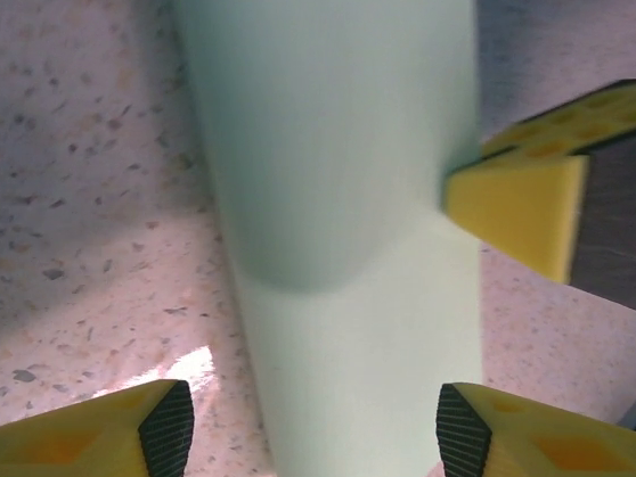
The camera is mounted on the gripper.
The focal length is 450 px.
The surface at (19, 41) sits 0.10m from the camera.
In the real scene, the surface at (516, 330) and the surface at (125, 269) are separated by 0.22m, point to point.
The surface at (246, 60) has a depth from the camera of 0.11m.
The depth of the surface at (516, 330) exceeds that of the surface at (125, 269) by 0.13m.
